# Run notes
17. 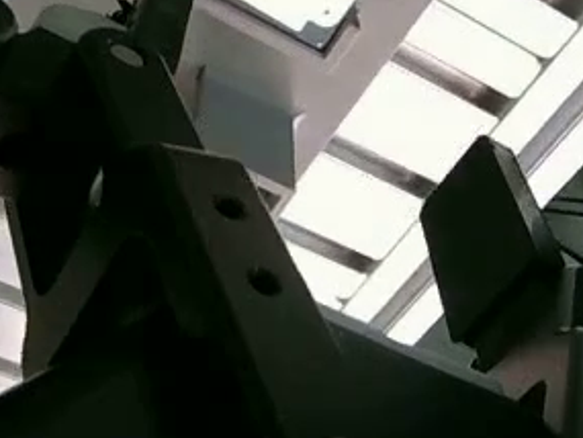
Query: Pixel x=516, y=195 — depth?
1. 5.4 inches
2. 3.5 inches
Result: 1. 5.4 inches
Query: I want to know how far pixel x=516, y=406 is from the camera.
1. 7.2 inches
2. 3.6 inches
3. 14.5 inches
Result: 2. 3.6 inches
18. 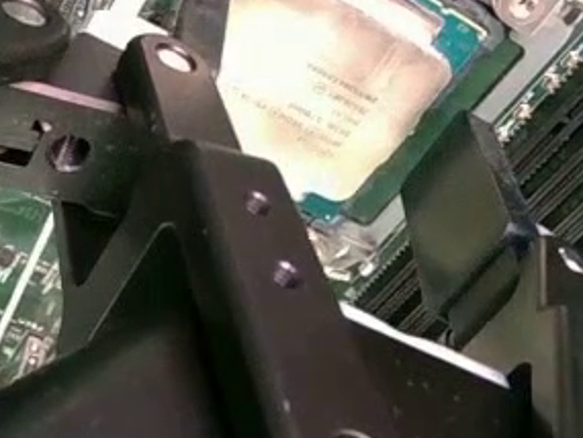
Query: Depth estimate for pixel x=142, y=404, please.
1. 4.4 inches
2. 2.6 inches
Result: 2. 2.6 inches
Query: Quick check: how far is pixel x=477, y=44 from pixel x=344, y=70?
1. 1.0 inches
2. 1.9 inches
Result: 1. 1.0 inches
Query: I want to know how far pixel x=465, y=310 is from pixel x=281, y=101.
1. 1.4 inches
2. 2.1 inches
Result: 2. 2.1 inches
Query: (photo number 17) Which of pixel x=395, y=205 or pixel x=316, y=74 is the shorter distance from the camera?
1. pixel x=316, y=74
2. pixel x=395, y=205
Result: 1. pixel x=316, y=74
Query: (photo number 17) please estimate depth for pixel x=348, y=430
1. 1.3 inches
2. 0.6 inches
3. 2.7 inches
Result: 3. 2.7 inches
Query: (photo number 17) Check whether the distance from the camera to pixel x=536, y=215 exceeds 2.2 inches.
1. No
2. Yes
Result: 2. Yes
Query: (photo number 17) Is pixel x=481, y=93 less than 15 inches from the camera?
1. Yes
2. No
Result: 1. Yes
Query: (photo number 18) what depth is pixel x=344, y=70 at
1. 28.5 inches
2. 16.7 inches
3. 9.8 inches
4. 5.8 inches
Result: 4. 5.8 inches
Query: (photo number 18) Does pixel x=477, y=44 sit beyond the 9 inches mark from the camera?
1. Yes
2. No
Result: 2. No
